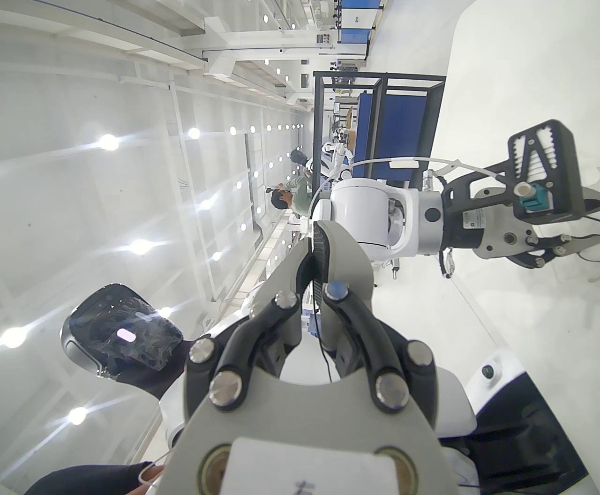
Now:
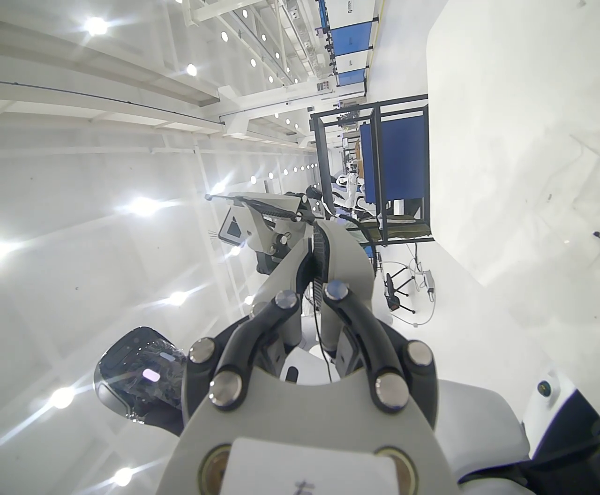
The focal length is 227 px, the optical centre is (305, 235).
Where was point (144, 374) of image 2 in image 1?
[119, 334]
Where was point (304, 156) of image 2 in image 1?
[290, 113]
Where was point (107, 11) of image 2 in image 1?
out of view
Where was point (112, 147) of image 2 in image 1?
[76, 69]
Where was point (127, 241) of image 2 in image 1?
[87, 180]
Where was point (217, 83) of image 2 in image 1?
[204, 12]
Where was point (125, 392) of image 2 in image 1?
[98, 351]
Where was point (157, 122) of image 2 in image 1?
[130, 46]
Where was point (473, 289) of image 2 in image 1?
[432, 273]
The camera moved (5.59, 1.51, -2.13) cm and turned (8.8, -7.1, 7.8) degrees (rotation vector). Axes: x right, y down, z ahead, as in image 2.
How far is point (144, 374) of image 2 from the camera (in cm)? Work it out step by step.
Match in image 1: (119, 334)
Lens distortion: too large to triangulate
Depth by eye ~ 45.8 cm
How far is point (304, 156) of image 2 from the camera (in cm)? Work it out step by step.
Match in image 1: (290, 113)
Lens distortion: small
Without the rotation = (290, 113) rotated by (-8.8, 7.1, -7.8) degrees = (305, 156)
Shift in x = 305 - 304 = 1 px, too small to triangulate
Depth by eye ~ 727.4 cm
